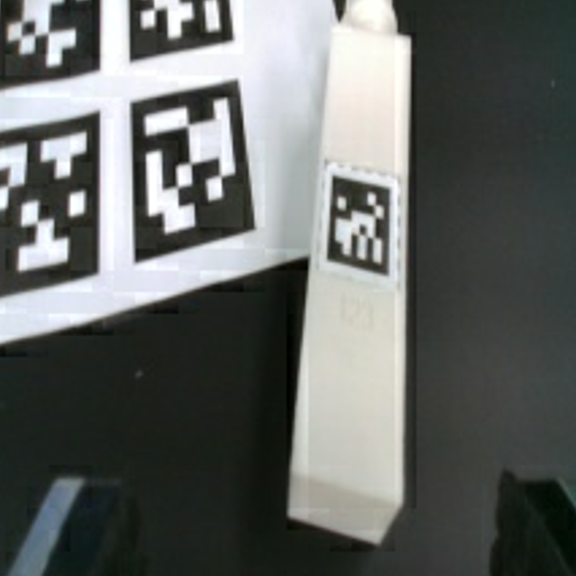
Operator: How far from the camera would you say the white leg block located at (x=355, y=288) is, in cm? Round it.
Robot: about 13 cm
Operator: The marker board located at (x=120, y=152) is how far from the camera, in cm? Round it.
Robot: about 18 cm
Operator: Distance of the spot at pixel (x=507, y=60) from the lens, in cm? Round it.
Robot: about 20 cm
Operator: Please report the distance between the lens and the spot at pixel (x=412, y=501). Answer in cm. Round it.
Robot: about 14 cm
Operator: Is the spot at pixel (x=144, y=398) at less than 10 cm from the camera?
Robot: no
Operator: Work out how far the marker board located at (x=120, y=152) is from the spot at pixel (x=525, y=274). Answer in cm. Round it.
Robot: about 17 cm
